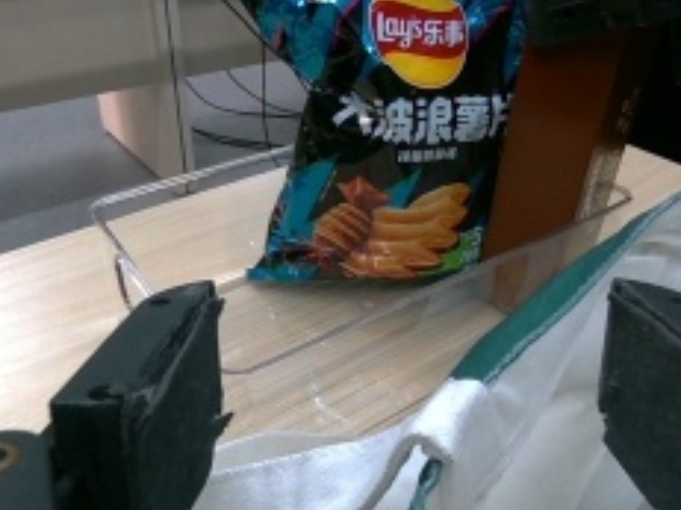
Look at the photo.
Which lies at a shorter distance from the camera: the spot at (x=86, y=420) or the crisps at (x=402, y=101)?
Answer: The spot at (x=86, y=420).
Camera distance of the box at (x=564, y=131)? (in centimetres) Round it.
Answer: About 31 cm.
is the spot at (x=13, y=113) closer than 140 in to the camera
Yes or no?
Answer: Yes.
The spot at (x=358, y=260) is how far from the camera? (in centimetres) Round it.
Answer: About 37 cm.
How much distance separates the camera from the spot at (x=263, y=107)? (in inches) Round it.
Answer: About 86 in.
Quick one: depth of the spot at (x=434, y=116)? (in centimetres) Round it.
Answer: About 32 cm.
